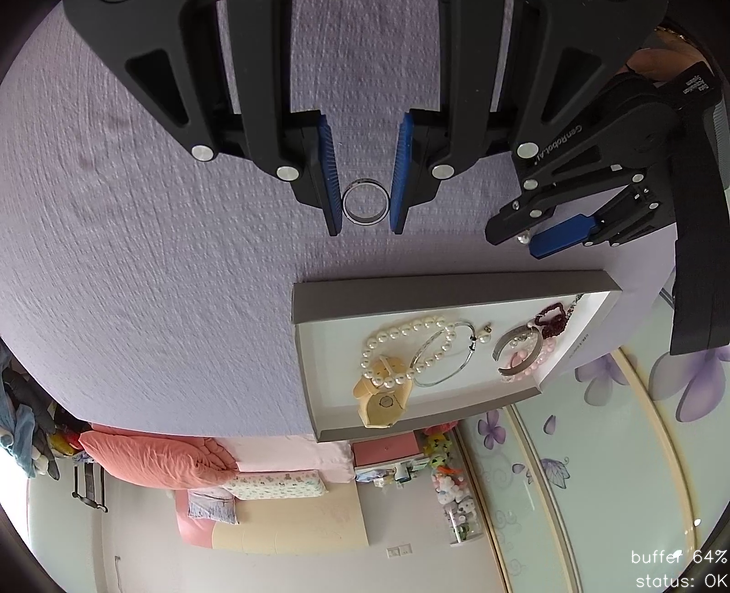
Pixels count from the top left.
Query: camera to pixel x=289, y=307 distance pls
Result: 0.189 m.
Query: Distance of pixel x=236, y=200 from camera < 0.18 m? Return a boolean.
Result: True
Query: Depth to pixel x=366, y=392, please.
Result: 0.234 m.
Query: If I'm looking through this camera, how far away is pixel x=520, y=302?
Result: 0.235 m.
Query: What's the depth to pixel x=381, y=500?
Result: 1.686 m.
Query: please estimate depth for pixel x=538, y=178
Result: 0.093 m.
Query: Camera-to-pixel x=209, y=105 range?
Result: 0.052 m.
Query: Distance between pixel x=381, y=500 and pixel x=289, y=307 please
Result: 2.125 m.
